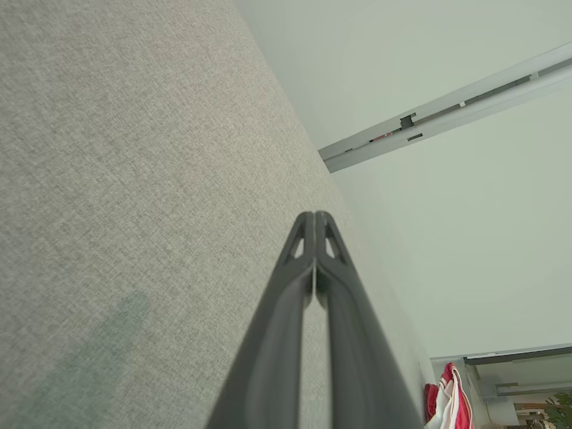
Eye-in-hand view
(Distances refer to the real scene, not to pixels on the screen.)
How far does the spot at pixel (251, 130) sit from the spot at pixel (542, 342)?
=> It's about 122.9 cm.
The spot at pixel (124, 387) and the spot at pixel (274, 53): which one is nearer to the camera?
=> The spot at pixel (124, 387) is nearer the lens.
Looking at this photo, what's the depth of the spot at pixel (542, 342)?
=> Estimated at 91.5 cm.
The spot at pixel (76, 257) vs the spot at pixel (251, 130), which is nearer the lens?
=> The spot at pixel (76, 257).
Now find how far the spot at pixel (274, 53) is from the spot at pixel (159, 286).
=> That's roughly 57.3 cm.
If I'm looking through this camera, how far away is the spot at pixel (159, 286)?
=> Around 15.8 cm.
